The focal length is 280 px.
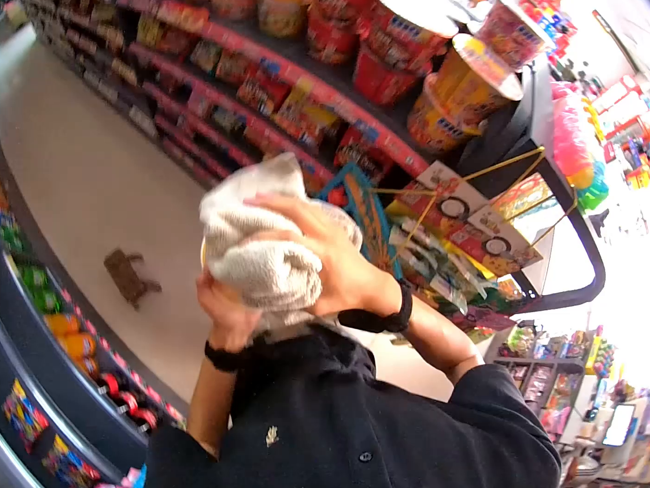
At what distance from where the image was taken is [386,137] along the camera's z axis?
0.511 meters

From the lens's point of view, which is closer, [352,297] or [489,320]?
[352,297]

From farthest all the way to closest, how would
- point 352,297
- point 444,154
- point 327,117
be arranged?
point 327,117
point 444,154
point 352,297

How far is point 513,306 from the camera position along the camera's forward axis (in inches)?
24.26

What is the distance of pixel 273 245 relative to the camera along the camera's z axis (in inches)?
8.86

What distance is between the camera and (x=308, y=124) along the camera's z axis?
2.231 ft

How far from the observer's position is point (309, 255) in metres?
0.239

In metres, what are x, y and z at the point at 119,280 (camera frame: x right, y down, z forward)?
(-1.008, 0.178, 1.128)

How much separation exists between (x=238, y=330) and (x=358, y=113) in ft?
1.450

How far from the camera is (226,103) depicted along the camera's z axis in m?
0.728

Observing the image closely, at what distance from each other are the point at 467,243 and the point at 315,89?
0.445 m

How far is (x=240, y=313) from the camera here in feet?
1.228

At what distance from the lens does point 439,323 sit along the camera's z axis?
36.3 centimetres

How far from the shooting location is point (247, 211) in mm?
256

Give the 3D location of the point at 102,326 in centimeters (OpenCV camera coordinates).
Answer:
(-114.9, 42.8, 109.3)

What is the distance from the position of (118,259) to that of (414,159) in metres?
1.318

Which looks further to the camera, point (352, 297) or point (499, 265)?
point (499, 265)

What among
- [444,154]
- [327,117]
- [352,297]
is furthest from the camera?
[327,117]

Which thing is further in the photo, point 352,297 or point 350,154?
point 350,154

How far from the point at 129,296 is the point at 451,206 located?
4.669 ft

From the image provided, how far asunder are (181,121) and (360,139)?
0.883 m

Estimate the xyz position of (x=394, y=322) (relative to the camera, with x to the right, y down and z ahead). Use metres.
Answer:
(0.086, 0.096, 0.333)

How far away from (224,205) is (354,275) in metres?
0.150
